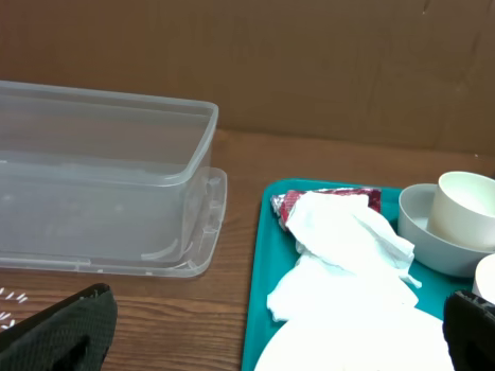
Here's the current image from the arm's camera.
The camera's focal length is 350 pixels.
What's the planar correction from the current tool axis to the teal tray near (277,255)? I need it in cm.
Go 0.5 centimetres left and 14.7 centimetres down.
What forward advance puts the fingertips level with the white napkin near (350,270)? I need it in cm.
17.4 centimetres or so.
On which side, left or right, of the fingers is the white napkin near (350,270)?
Looks like right.
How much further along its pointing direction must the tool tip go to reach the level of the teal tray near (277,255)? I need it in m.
Estimated 0.207 metres.
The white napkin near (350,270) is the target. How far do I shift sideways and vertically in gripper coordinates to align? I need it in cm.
It's 6.2 centimetres right and 13.8 centimetres down.
